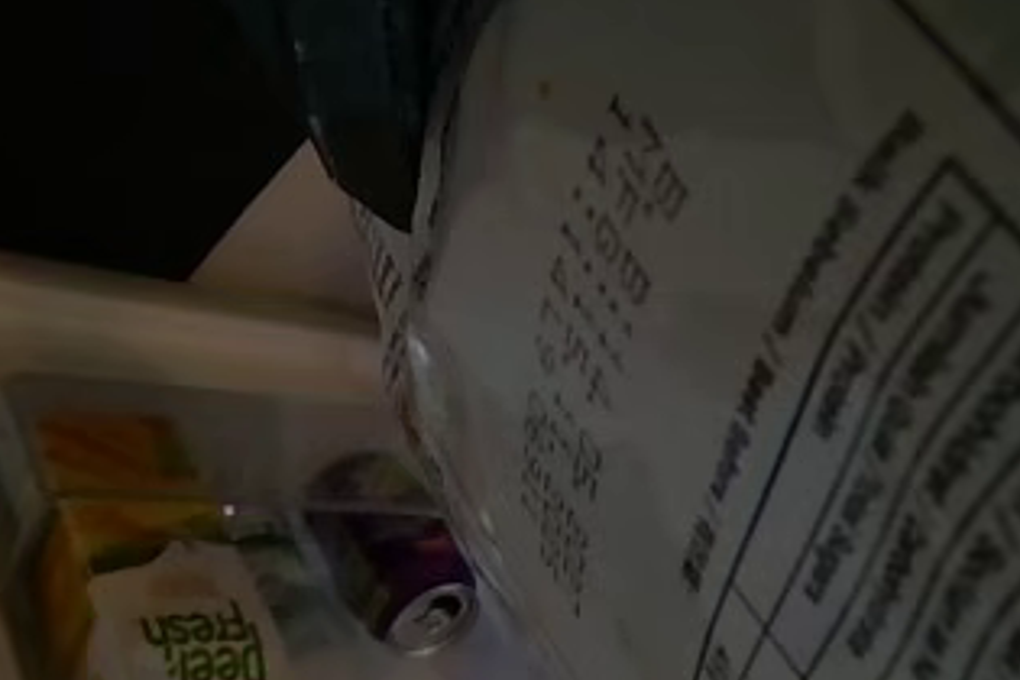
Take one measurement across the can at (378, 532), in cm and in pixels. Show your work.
Actual span ≈ 11.4 cm
Edge pixels: (340, 462), (440, 646)
Span in the image = √((440 − 340)² + (646 − 462)²) = 209 px
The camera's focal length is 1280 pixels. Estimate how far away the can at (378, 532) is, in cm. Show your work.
Distance from the camera = focal length × actual span ÷ span in the image = 1280 × 11.4 ÷ 209 = 69.8 cm
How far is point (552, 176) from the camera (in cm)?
8.0
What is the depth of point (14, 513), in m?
0.57
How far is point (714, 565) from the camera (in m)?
0.08
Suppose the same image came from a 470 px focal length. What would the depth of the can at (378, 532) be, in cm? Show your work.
Distance from the camera = focal length × actual span ÷ span in the image = 470 × 11.4 ÷ 209 = 25.6 cm
